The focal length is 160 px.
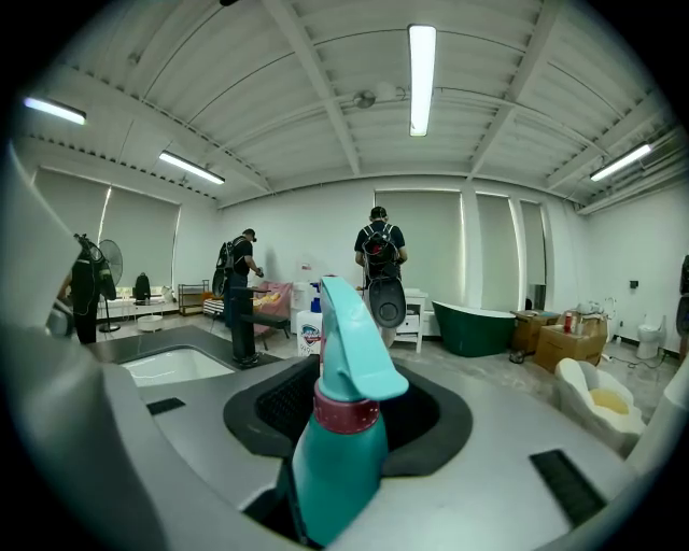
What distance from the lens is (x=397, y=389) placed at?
6.3 cm

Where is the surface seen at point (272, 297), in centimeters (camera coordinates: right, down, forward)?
(-113.3, 32.1, 231.5)

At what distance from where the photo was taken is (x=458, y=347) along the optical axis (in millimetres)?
1806

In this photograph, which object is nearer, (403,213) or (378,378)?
(378,378)

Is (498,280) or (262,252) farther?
(262,252)

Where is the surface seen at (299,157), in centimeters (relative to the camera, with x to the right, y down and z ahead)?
(-79.3, -195.4, 227.2)

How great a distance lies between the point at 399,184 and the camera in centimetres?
255.2

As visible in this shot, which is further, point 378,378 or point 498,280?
point 498,280

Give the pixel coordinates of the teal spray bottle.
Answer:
[335,464]

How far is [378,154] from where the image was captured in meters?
2.196

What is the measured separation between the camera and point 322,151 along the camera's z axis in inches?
84.77

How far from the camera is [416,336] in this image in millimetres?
2034

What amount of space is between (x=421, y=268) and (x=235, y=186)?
424.1cm

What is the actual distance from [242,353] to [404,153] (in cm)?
298.5

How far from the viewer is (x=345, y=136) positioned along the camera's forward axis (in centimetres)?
168.3

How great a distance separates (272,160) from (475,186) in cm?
352.1

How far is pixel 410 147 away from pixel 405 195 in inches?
31.34

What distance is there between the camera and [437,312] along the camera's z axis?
6.691 feet
